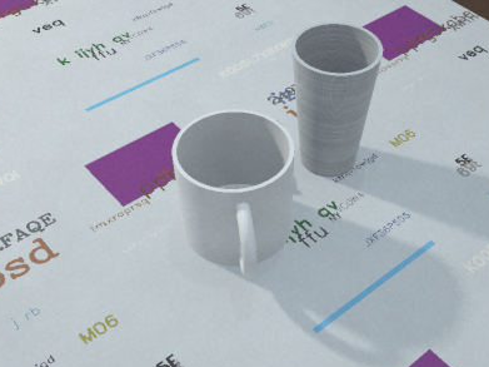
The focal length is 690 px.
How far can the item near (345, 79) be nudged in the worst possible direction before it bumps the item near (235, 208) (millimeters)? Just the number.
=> 33
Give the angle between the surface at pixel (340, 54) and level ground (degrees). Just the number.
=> 85
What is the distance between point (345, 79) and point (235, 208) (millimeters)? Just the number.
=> 123
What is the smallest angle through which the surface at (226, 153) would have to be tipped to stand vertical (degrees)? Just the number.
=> 0
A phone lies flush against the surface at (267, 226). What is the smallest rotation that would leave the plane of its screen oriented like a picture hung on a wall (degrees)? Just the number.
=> 0
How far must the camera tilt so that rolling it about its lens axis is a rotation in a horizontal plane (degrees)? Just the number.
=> 45
